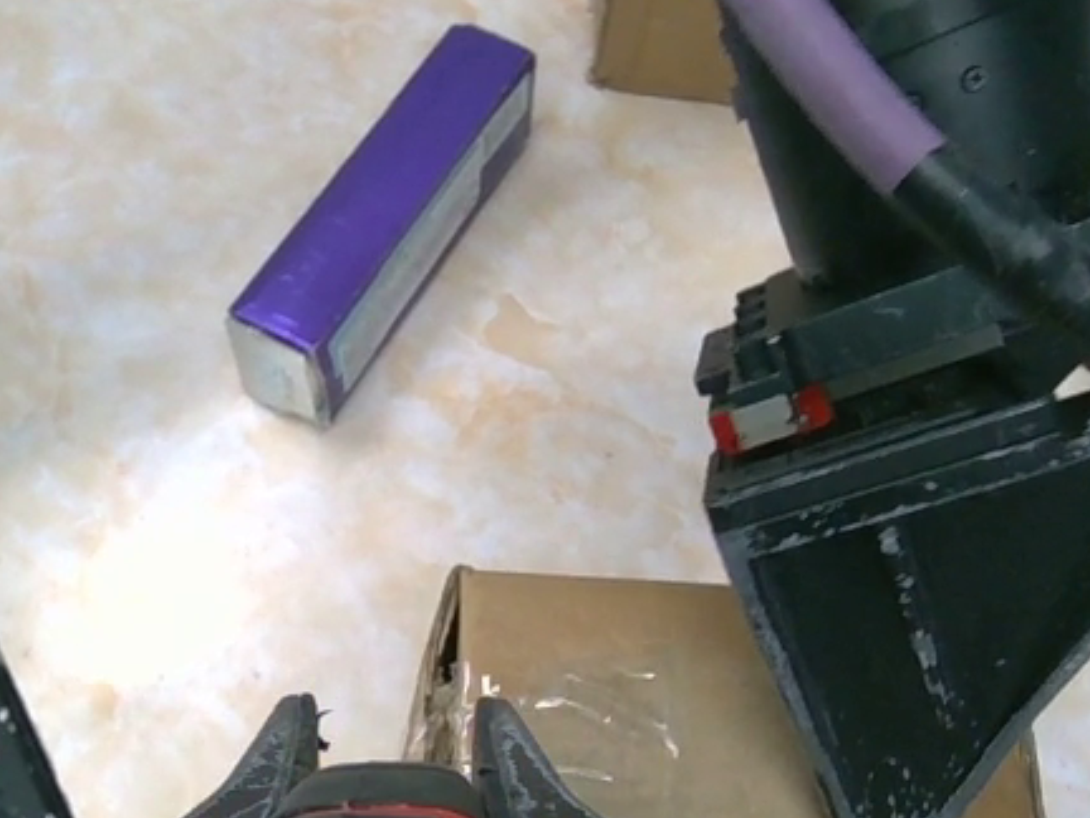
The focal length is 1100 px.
> What is the distance between the box @ (619, 657) and the purple carton @ (329, 296), measured point to point? Answer in millimeters. Roughly is fine. Digits only.
232
> open gripper how much for the purple carton? Answer in millimeters. Roughly is fine. Digits only.
56
> Estimate depth: the purple carton. Answer in millimeters. Roughly is fine. Digits only.
409
> From the camera, how far is the box @ (619, 657)? Answer in millimeters. Roughly is fine. Digits only.
227
